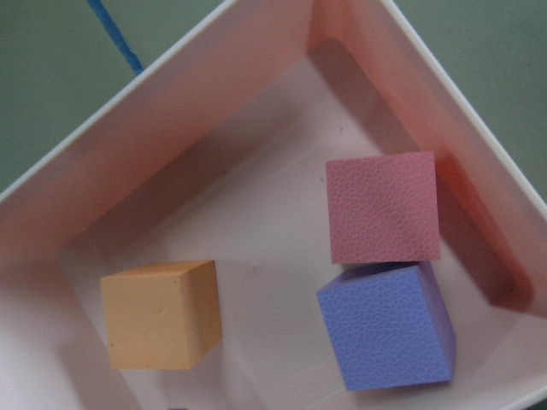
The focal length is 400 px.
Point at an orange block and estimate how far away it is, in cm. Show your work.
Location: (162, 313)
Endpoints: (106, 323), (218, 311)
Size in the image = sqrt((218 - 106)^2 + (323 - 311)^2) = 113 px
Actual size: about 8.0 cm
Distance = focal length * actual size / size in the image = 400 * 8.0 / 113 = 28.3 cm
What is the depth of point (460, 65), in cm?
27.5
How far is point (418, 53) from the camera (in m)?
0.185
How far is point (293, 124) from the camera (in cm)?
30.0
